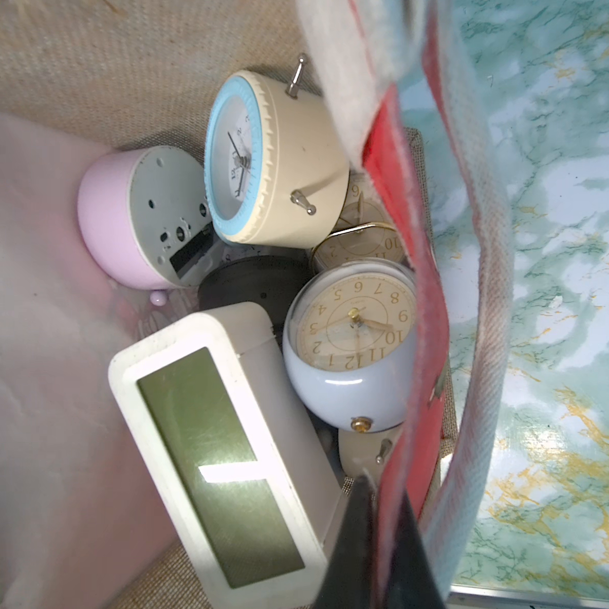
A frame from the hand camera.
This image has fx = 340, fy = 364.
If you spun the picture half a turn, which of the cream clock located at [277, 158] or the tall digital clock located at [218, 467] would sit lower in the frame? The cream clock.
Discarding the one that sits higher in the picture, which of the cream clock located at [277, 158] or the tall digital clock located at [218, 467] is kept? The tall digital clock.
